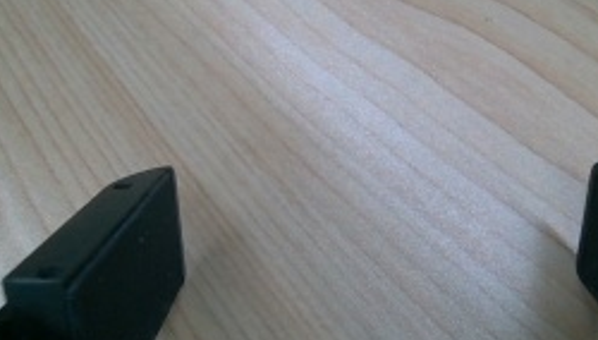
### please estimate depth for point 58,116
0.123 metres

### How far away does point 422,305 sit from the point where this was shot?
0.099 metres

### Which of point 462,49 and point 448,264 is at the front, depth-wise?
Point 448,264

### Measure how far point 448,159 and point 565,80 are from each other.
0.038 metres

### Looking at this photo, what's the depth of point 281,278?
0.103 metres

